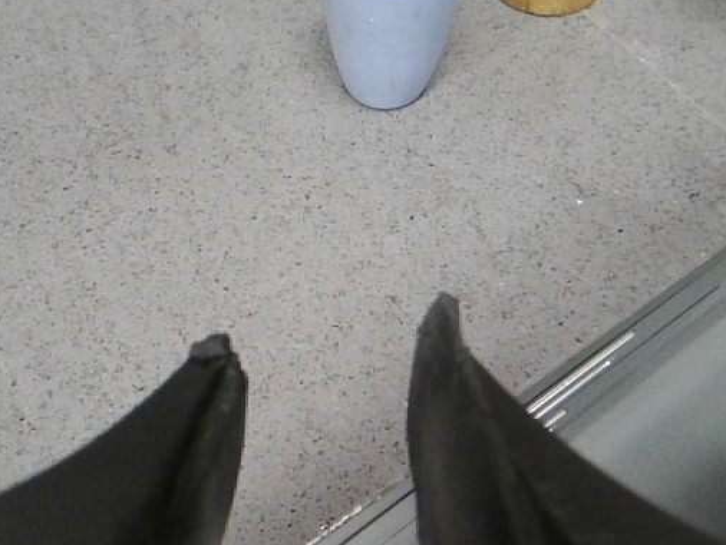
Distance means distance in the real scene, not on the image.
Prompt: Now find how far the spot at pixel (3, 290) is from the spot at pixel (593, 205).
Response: 330 millimetres

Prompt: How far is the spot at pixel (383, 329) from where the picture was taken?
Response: 369 millimetres

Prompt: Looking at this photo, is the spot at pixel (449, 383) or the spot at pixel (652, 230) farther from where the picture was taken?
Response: The spot at pixel (652, 230)

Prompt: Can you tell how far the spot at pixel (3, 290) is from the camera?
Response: 380 millimetres

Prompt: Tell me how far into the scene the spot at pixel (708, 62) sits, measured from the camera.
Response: 454 millimetres

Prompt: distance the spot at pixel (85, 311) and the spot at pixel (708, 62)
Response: 408 millimetres

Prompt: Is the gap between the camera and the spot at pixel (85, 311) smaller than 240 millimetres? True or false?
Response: False

